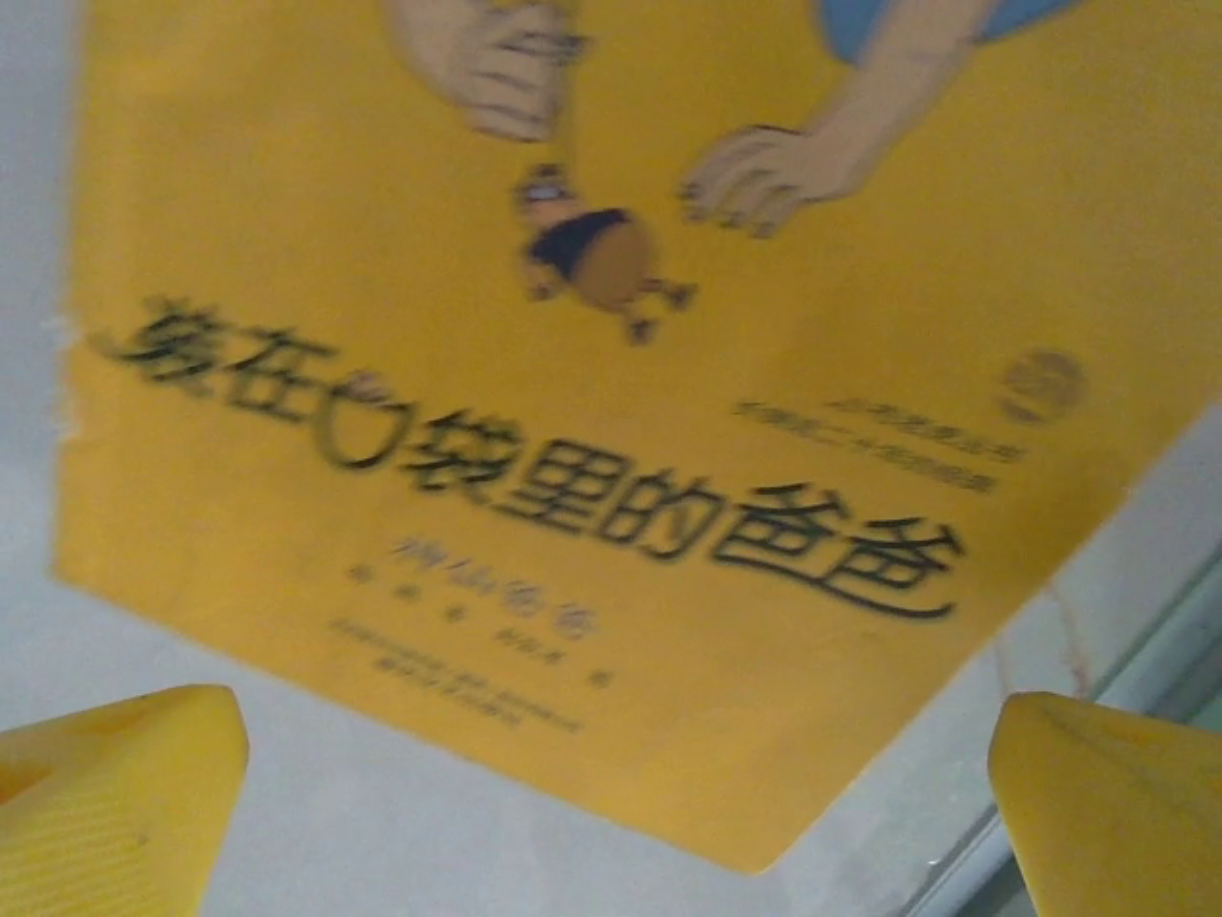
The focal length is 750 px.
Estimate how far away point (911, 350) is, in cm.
9.3
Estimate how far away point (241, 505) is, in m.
0.115
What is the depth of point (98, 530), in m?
0.121
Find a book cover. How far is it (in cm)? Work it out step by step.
Location: (575, 383)
Opposite edges: (67, 435), (1173, 435)
Size in pixels = 1173 - 67 = 1106 px
Real size ≈ 15.4 cm
Distance from the camera = focal length * real size / size in pixels = 750 * 15.4 / 1106 = 10.4 cm
